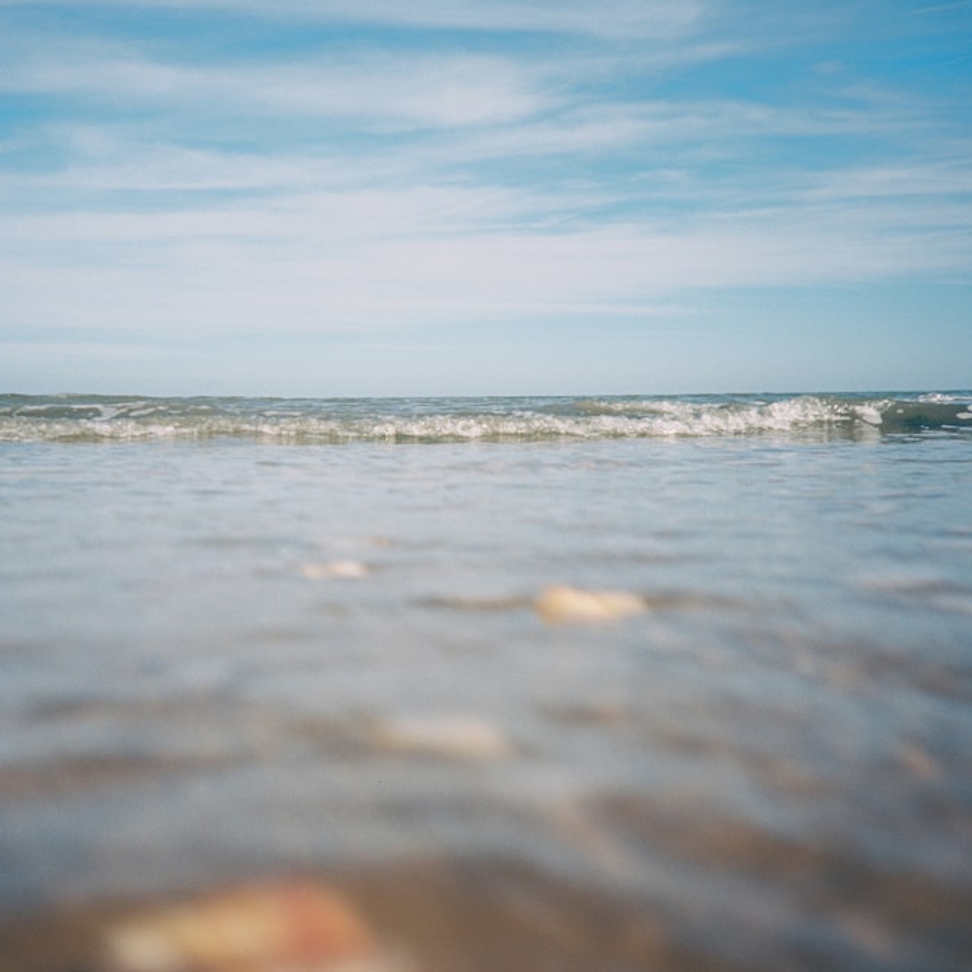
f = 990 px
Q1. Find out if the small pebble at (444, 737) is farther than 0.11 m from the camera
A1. yes

